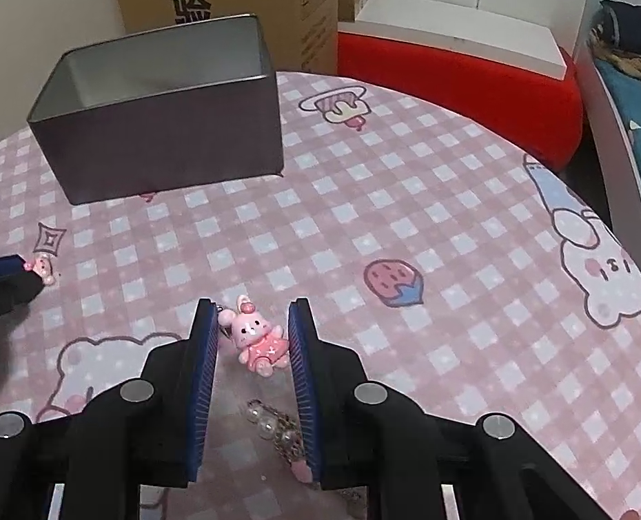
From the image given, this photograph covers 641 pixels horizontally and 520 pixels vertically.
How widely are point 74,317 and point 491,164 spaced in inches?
10.49

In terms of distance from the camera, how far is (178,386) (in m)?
0.080

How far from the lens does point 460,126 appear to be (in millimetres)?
286

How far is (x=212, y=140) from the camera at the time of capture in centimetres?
22.5

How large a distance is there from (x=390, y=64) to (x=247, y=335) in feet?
3.787

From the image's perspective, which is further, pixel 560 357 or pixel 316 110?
pixel 316 110

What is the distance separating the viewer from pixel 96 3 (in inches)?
29.37

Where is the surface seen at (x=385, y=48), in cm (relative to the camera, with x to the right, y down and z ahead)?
(19.8, -57.6, 107.4)

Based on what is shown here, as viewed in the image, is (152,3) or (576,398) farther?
(152,3)

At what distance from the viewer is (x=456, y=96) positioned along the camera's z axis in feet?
3.686

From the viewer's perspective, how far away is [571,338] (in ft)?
0.626

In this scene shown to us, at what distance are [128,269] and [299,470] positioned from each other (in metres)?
0.136

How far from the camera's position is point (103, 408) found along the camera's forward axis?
6.7cm

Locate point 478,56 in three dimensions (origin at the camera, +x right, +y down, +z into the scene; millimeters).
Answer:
(465, -548, 1043)

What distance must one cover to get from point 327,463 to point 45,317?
0.192m

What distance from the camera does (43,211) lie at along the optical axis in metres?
0.236

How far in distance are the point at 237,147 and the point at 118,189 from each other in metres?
0.079

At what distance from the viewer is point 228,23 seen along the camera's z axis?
0.254 meters

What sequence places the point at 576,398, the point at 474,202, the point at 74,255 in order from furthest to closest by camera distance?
1. the point at 474,202
2. the point at 74,255
3. the point at 576,398

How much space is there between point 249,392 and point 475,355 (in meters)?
0.104

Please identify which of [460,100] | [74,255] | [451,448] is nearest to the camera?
[451,448]

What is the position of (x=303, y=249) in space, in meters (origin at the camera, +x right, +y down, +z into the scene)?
(-0.009, -0.005, 0.223)

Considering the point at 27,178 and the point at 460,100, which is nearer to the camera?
the point at 27,178
